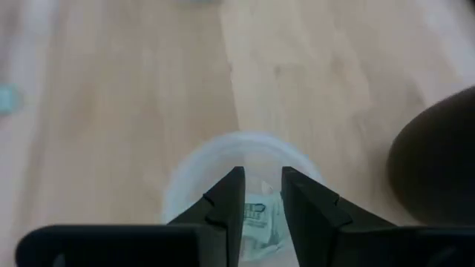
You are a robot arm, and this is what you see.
Ignoring left-right and up-down, how far ahead of the fingers along the gripper's axis is the sachet at (258, 213)? 62 millimeters
Report the sachet at (258, 213)'s offset above or below the gripper's aim line in the tool frame. down 71 millimeters
